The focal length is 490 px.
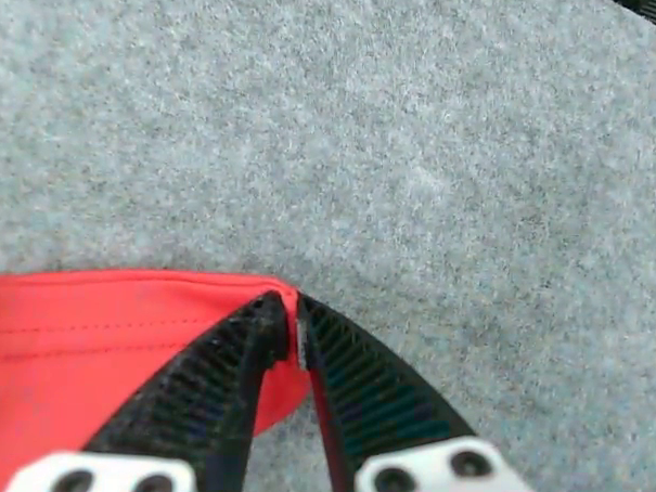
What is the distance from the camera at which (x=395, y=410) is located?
0.306ft

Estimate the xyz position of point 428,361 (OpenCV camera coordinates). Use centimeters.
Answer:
(3.4, 3.9, 16.6)

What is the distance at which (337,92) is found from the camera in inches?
6.66

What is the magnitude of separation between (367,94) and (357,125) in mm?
12

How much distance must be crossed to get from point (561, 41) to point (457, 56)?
0.144 feet

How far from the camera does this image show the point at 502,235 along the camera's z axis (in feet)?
0.58

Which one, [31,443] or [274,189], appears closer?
[31,443]

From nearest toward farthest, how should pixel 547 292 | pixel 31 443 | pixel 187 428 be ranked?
pixel 187 428 → pixel 31 443 → pixel 547 292

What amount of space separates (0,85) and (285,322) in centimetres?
11.1

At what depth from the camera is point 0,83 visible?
14.5cm

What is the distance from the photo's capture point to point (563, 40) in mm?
190

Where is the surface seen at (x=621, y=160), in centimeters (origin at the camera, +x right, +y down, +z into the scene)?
(11.3, -3.3, 19.1)

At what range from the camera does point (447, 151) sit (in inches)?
6.93

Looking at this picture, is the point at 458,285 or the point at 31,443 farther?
the point at 458,285

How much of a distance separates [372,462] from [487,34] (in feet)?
0.53

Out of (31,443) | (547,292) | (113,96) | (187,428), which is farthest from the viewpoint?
(547,292)

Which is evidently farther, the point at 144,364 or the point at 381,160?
the point at 381,160

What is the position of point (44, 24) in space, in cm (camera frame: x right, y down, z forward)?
(-8.7, -6.8, 15.0)

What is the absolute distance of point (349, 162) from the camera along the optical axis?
0.549 ft

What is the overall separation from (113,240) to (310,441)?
86 millimetres

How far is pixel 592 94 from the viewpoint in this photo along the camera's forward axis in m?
0.19

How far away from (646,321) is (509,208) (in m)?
0.07

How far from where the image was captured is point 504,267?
0.18 m
